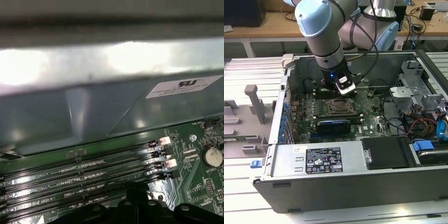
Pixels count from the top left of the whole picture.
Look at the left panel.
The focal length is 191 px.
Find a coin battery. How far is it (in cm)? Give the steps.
Position in the image: (213, 155)
Edge pixels: (200, 156), (222, 156)
Size in the image = 222 − 200 = 22 px
Actual size ≈ 2.3 cm
Depth = focal length × actual size / size in the image = 191 × 2.3 / 22 = 20.0 cm
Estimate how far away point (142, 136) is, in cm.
18.6
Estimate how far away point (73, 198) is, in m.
0.160
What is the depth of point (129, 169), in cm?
17.6
